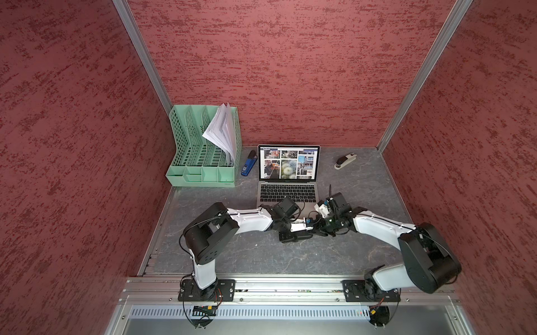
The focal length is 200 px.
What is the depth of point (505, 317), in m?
0.595
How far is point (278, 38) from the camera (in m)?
0.800
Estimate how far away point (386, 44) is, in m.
0.824
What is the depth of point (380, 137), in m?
1.212
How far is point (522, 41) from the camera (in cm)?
55.6
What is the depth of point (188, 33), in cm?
79.3
